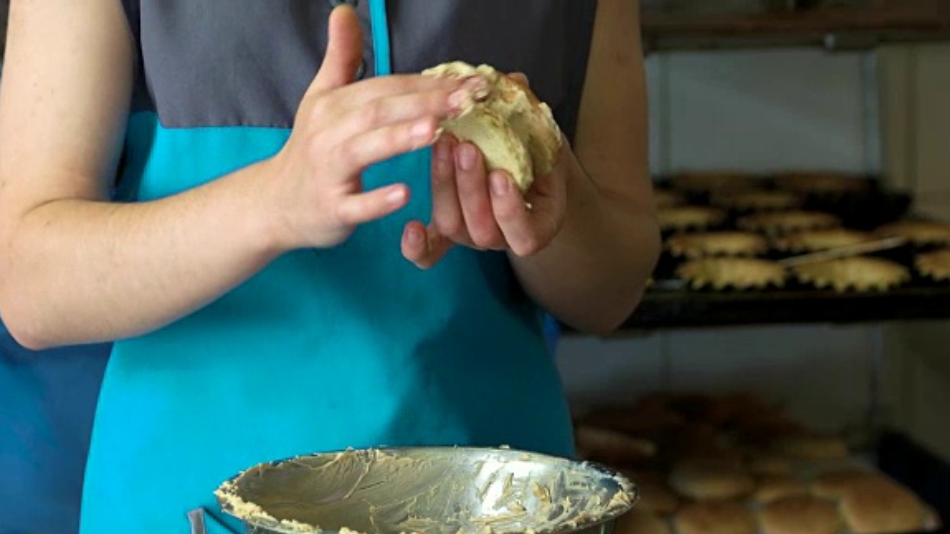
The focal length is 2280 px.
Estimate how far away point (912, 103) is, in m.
3.299
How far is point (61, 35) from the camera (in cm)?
173.3
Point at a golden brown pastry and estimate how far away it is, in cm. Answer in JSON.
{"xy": [716, 243], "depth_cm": 286.4}
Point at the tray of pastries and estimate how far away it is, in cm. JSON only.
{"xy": [742, 476], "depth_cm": 294.7}
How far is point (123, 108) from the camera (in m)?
1.767
